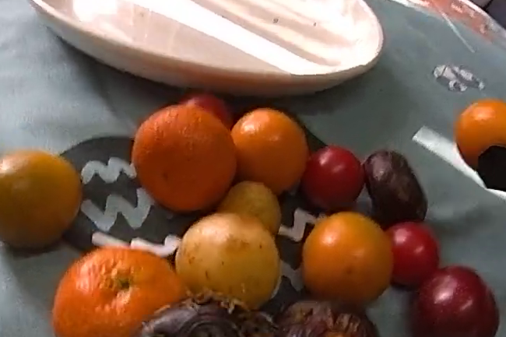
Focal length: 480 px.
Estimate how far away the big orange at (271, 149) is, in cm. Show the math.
Physical size ~ 3.7 cm
Opposite edges: (231, 134), (307, 163)
Size in the image = sqrt((307 - 231)**2 + (163 - 134)**2) = 81 px
Distance = focal length * physical size / size in the image = 480 * 3.7 / 81 = 21.9 cm
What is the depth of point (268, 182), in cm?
21.0
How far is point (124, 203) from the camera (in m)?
0.207
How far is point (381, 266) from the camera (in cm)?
17.8
